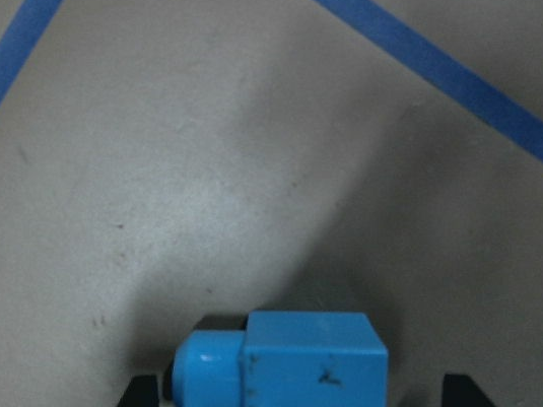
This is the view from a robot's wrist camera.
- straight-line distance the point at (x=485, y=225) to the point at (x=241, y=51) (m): 0.09
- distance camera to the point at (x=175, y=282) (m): 0.15
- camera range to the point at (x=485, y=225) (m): 0.15
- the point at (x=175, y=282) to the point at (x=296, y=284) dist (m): 0.04
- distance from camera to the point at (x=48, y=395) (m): 0.16
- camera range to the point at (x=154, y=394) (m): 0.14
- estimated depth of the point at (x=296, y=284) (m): 0.15
